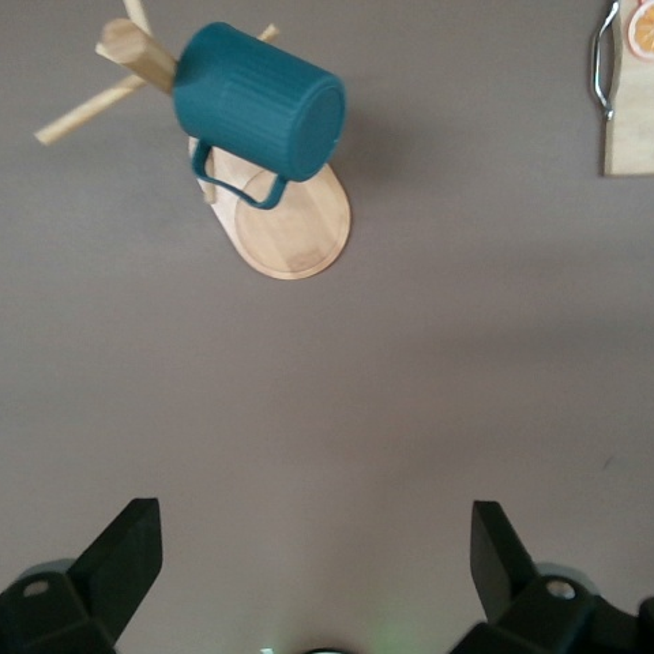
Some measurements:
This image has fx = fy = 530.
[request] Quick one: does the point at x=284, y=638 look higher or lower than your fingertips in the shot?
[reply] lower
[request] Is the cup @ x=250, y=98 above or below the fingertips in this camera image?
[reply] above
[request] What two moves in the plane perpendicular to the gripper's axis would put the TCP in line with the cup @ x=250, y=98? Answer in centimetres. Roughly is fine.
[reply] left 5 cm and up 20 cm
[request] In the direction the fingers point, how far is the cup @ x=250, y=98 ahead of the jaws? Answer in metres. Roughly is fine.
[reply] approximately 0.20 m
